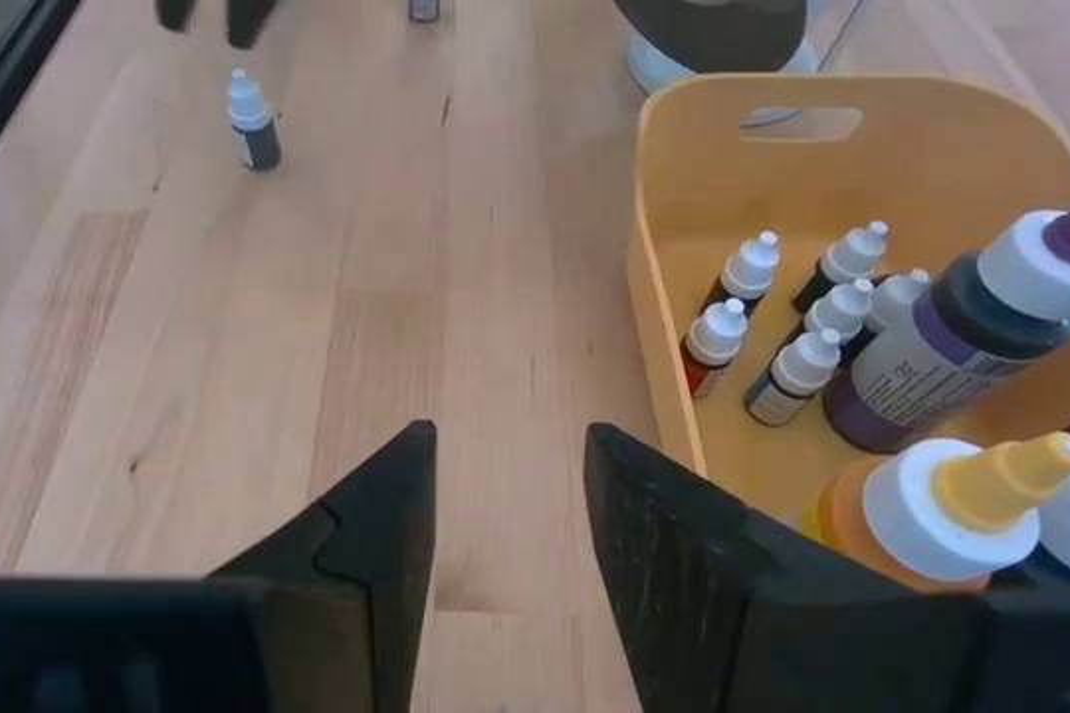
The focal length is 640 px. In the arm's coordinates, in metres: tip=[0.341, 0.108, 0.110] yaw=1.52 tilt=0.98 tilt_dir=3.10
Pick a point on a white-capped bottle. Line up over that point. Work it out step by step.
White-capped bottle: pixel (716, 335)
Spot straight below the gripper: (495, 627)
Error right in the picture ≈ 0.076 m
Error up in the picture ≈ 0.083 m
Picture right, in the arm's axes = (cos(yaw), sin(yaw)) = (cos(1.52), sin(1.52)) = (0.051, 0.999)
Picture up, in the arm's axes = (-sin(yaw), cos(yaw)) = (-0.999, 0.051)
Move = error right * picture right + error up * picture up = 0.076 * (0.051, 0.999) + 0.083 * (-0.999, 0.051) = (-0.079, 0.080) m
Goal = tip + move = (0.341, 0.108) + (-0.079, 0.080) = (0.262, 0.188) m
Distance to move = sqrt((-0.079)^2 + 0.080^2) = 0.112 m
Lined up before the move (within 0.02 m)? 0.112 >= 0.02, so no
